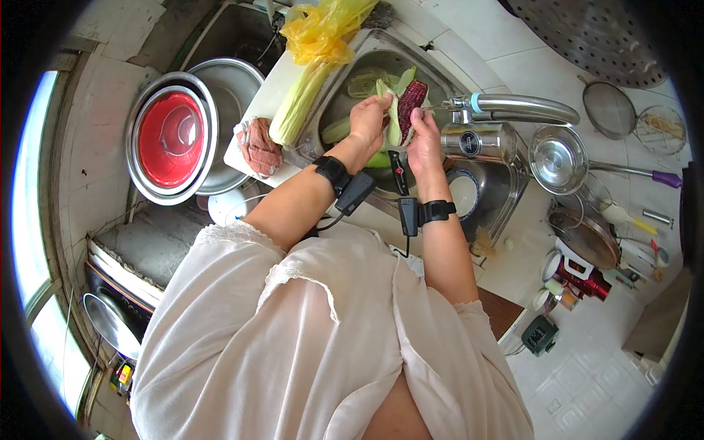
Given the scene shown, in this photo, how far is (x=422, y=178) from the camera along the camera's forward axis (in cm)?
40.7

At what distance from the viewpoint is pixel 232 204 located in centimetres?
86.1

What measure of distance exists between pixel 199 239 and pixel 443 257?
1.173 feet

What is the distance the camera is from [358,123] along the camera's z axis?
0.370m

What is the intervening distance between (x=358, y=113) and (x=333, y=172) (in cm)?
12.8

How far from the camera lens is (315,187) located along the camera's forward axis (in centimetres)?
32.6

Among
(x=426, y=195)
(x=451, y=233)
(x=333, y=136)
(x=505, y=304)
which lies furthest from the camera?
(x=505, y=304)

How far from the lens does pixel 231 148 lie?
0.406m

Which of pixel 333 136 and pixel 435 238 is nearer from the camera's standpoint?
pixel 435 238

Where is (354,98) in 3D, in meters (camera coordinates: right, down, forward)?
(-0.004, -0.340, 0.565)

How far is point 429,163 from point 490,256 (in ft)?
1.716

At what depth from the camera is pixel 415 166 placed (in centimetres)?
41.6

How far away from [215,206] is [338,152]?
81.3 centimetres

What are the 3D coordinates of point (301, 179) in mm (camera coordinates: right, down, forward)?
(-81, -59, 323)

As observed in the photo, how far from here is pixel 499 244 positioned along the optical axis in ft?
2.267

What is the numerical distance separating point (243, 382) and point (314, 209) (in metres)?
0.262

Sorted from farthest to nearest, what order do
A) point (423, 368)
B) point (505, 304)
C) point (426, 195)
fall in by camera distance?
point (505, 304) → point (426, 195) → point (423, 368)

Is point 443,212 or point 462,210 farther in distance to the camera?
point 462,210

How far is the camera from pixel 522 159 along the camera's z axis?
0.594m

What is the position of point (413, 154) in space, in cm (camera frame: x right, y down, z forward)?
(11.2, -13.0, 42.1)

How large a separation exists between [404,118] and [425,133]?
58mm

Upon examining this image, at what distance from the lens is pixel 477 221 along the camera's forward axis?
738mm

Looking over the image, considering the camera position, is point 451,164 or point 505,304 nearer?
point 451,164
